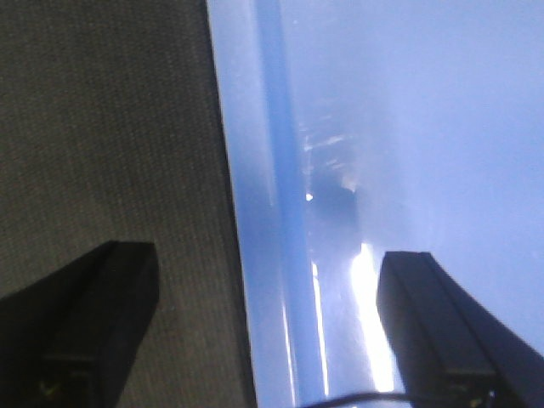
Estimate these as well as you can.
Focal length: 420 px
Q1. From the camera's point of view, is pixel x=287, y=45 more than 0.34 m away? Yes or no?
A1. No

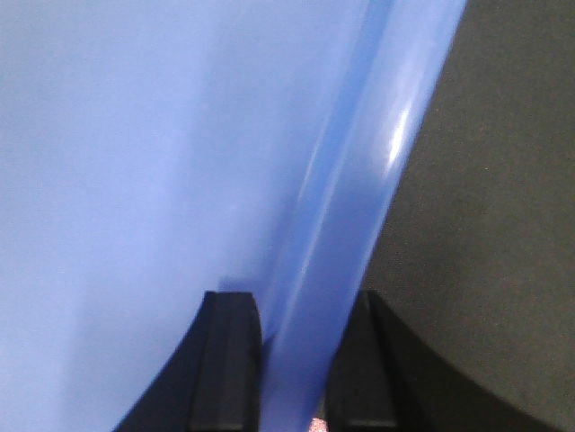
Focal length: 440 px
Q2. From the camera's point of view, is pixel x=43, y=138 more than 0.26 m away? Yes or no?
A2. No

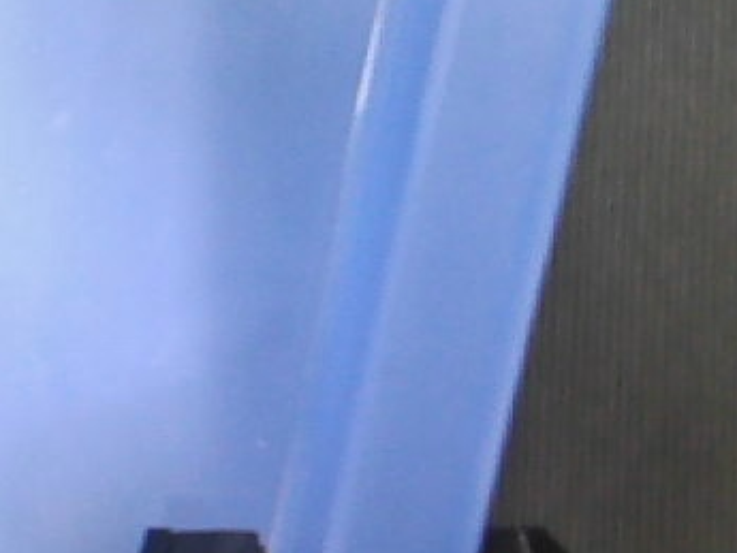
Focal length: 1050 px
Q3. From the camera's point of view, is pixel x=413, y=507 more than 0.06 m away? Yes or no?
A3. Yes

